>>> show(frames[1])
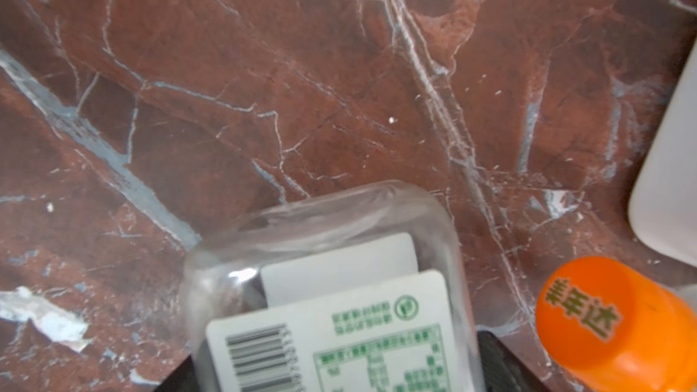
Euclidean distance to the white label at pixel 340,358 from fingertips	33 mm
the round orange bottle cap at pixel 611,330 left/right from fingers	62 mm right
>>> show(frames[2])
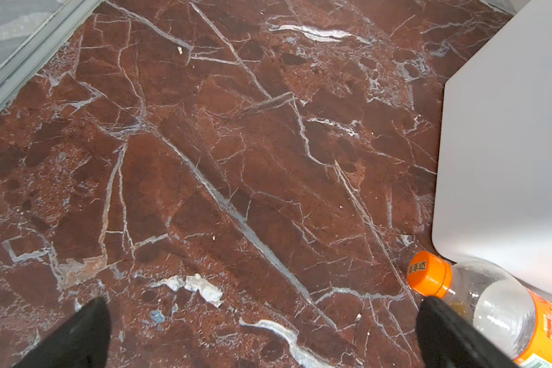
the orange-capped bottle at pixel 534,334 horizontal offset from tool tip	187 mm right
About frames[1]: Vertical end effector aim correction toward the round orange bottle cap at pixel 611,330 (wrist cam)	up
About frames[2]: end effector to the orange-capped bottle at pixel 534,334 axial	71 mm
